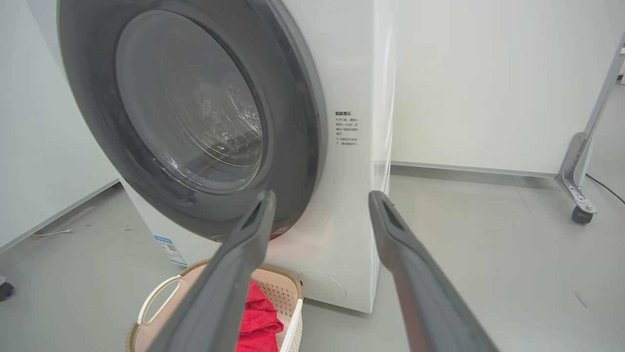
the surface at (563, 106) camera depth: 64.2 cm
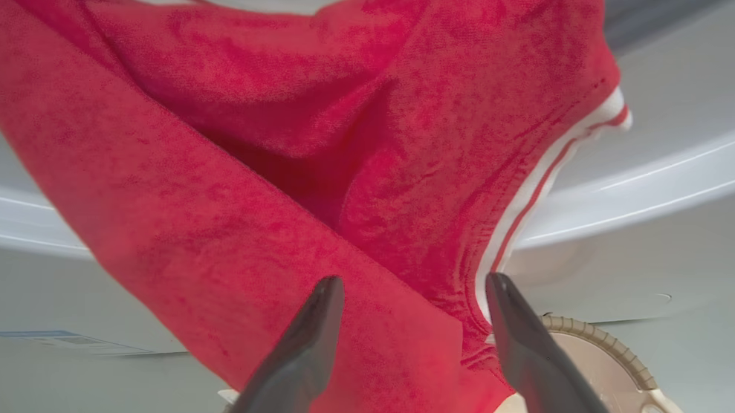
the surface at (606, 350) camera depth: 19.1 cm
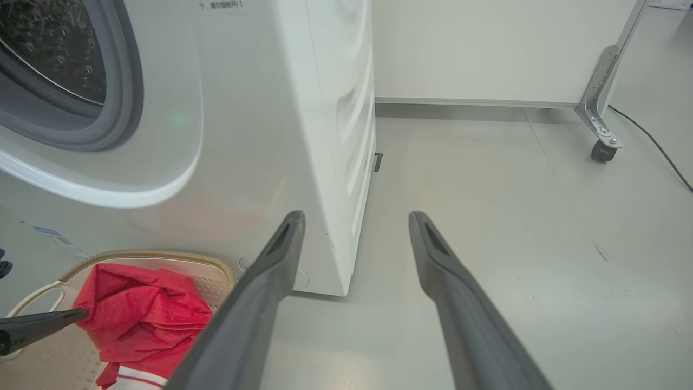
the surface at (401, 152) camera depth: 72.6 cm
